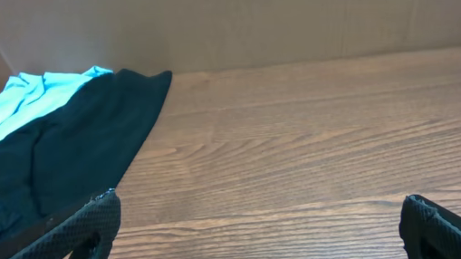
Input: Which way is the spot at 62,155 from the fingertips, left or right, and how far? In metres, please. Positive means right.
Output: -0.252
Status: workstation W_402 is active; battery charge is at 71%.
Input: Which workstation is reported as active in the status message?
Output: The workstation reported as active is W_402.
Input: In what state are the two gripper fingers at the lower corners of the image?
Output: Open, spread wide apart
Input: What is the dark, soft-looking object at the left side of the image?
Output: It is a piece of dark fabric.
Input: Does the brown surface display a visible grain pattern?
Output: Yes, the brown surface displays a visible grain pattern.
